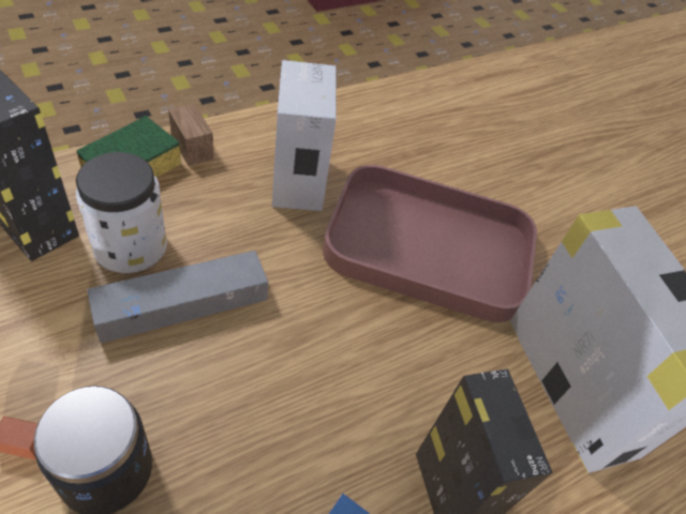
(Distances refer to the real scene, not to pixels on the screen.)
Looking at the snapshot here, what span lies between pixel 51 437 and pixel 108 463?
51 mm

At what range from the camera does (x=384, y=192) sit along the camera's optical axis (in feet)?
2.725

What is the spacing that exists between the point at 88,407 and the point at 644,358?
1.531 feet

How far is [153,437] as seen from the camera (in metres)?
0.588

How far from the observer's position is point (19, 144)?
0.584 meters

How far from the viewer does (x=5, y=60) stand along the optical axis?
2258 mm

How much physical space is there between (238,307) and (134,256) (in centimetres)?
12.7

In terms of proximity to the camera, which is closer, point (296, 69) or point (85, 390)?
point (85, 390)

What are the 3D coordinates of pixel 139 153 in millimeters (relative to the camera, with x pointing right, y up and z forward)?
(-254, 129, 764)

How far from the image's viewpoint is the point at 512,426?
0.458m

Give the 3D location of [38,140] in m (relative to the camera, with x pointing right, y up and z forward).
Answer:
(-0.298, 0.114, 0.597)

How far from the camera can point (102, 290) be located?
2.095 feet

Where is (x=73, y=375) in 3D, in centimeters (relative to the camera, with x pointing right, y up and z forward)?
(-27.1, -11.9, 61.5)

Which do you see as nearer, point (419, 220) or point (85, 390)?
point (85, 390)

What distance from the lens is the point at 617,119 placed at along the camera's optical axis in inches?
39.80

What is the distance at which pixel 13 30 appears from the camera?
2.374 meters

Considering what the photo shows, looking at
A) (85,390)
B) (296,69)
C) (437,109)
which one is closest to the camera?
(85,390)

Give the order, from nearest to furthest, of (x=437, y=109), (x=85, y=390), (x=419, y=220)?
(x=85, y=390)
(x=419, y=220)
(x=437, y=109)

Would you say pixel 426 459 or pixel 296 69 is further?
pixel 296 69

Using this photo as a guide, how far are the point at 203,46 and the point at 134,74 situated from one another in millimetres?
320

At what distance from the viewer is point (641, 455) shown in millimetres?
629

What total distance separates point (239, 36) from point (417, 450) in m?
2.282

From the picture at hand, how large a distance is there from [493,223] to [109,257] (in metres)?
0.483
